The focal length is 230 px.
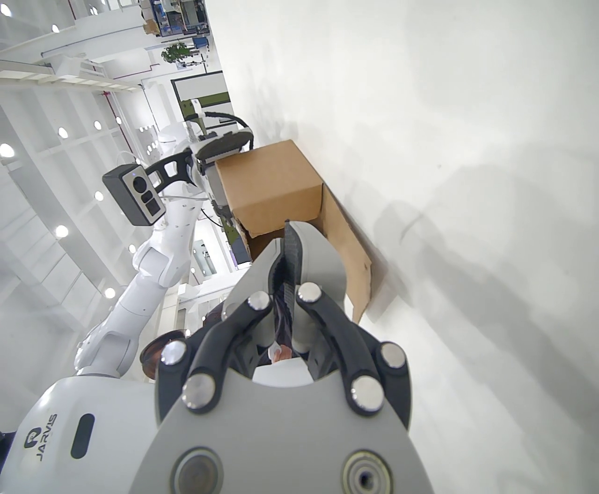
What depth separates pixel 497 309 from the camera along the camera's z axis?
0.228 ft

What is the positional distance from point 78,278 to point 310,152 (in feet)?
20.36

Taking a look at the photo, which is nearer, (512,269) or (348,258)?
(512,269)

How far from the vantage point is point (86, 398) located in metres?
0.36

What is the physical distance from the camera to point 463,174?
68mm

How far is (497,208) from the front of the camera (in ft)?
0.20

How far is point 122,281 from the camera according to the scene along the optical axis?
5.40 meters

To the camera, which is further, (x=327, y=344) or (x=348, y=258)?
(x=348, y=258)

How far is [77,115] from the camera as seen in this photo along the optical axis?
195.32 inches

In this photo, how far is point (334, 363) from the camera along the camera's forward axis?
69 millimetres

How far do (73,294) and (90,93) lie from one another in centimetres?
526.5

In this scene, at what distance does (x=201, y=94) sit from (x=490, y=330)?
1.87 meters

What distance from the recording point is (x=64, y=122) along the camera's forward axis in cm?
458.0

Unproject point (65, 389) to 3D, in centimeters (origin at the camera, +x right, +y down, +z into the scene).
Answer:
(-43.1, 29.8, 37.8)

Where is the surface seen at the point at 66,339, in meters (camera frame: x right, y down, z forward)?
(-4.056, 1.918, 3.687)

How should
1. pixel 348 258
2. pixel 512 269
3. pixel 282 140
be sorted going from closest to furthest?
pixel 512 269 → pixel 348 258 → pixel 282 140

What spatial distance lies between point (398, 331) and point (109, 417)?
51.3 centimetres

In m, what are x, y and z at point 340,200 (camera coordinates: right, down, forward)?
(0.036, -0.026, 0.166)

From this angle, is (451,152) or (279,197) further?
(279,197)

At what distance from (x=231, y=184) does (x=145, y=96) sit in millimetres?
8255

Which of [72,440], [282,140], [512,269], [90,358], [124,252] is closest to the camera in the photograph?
[512,269]

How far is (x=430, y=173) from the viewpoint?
0.263 feet

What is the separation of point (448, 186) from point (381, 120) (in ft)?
0.14
